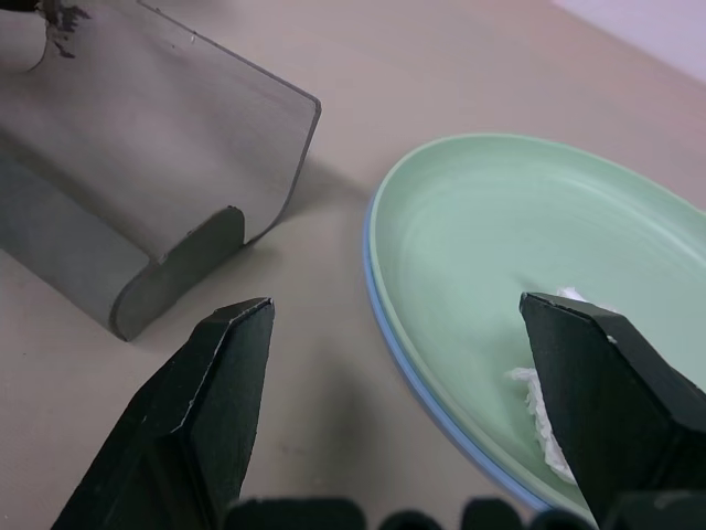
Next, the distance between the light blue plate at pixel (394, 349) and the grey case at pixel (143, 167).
121 millimeters

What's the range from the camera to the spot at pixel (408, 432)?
129 millimeters

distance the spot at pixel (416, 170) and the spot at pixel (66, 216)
135 millimeters

